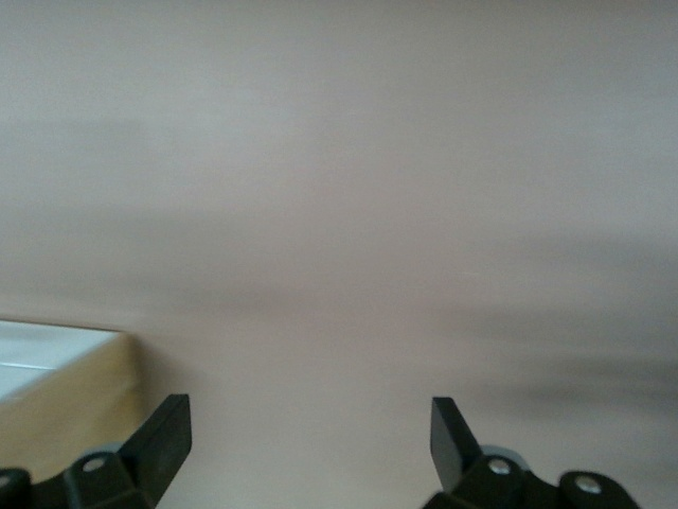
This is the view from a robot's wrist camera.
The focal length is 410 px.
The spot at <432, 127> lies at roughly 41.7 cm from the camera.
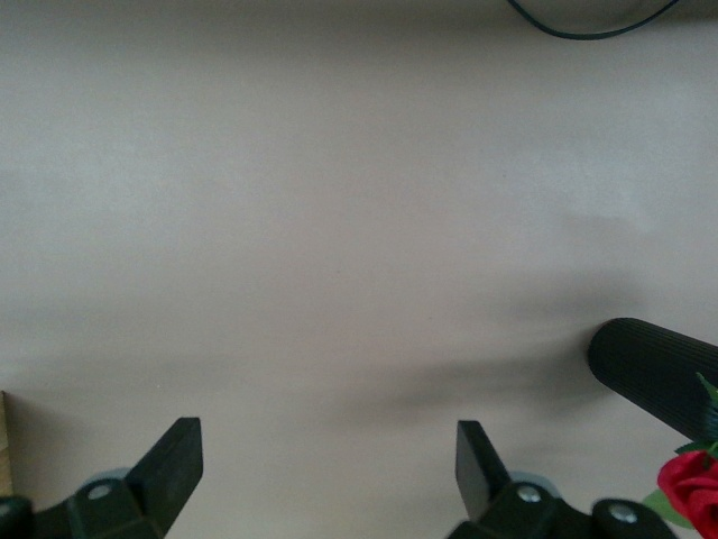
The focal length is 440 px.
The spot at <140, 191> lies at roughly 52.0 cm from the camera.
